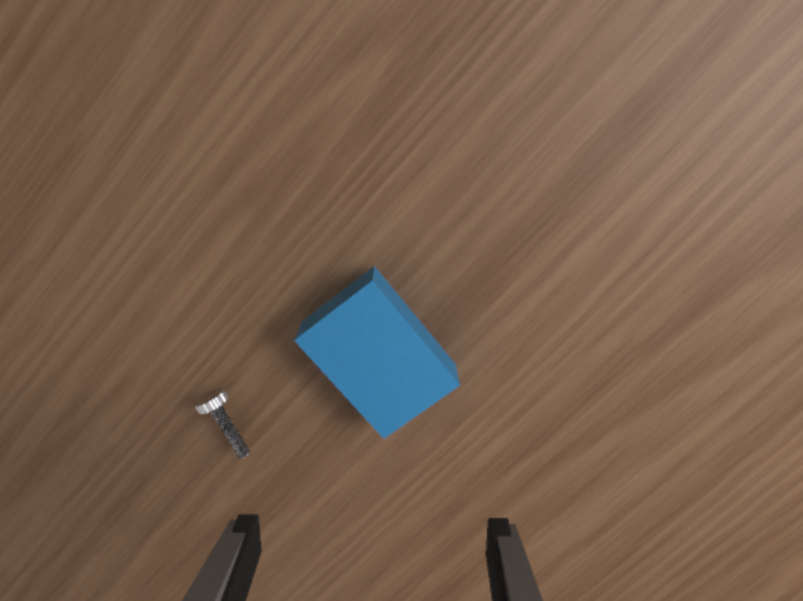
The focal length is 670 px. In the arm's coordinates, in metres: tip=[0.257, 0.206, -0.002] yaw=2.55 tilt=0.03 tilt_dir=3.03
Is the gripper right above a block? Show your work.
Block: pixel (377, 353)
Going straight down, the gripper lands at: (381, 383)
Error right in the image: about -0.001 m
Error up in the image: about 0.012 m
Image right, in the arm's axes = (cos(yaw), sin(yaw)) = (cos(2.55), sin(2.55)) = (-0.830, 0.558)
Image up, in the arm's axes = (-sin(yaw), cos(yaw)) = (-0.558, -0.830)
Move = error right * image right + error up * image up = -0.001 * (-0.830, 0.558) + 0.012 * (-0.558, -0.830) = (-0.006, -0.011) m
New position = tip + move = (0.257, 0.206) + (-0.006, -0.011) = (0.251, 0.195) m
Distance to move = sqrt((-0.006)^2 + (-0.011)^2) = 0.013 m
Lined up (within 0.02 m)? 0.013 < 0.02, so yes
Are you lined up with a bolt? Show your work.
Bolt: pixel (221, 419)
Going straight down, the gripper lands at: (381, 383)
Error right in the image: about -0.070 m
Error up in the image: about -0.024 m
Image right, in the arm's axes = (cos(yaw), sin(yaw)) = (cos(2.55), sin(2.55)) = (-0.830, 0.558)
Image up, in the arm's axes = (-sin(yaw), cos(yaw)) = (-0.558, -0.830)
Move = error right * image right + error up * image up = -0.070 * (-0.830, 0.558) + (-0.024) * (-0.558, -0.830) = (0.071, -0.019) m
New position = tip + move = (0.257, 0.206) + (0.071, -0.019) = (0.328, 0.187) m
Distance to move = sqrt(0.071^2 + (-0.019)^2) = 0.073 m
Lined up (within 0.02 m)? 0.073 >= 0.02, so no
